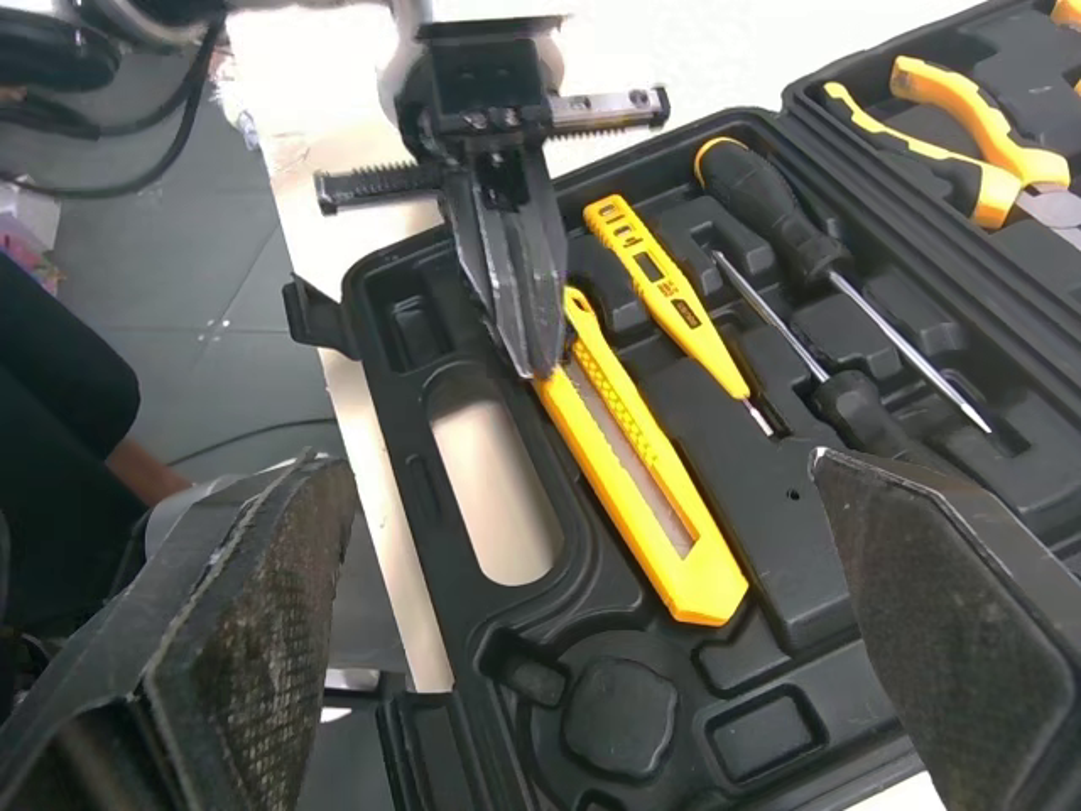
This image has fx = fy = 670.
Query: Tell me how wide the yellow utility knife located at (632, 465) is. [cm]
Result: 2.7cm
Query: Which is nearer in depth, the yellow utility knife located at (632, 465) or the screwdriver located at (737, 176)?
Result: The yellow utility knife
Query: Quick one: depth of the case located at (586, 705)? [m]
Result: 0.166m
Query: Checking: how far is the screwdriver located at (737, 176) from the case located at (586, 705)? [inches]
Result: 7.8in
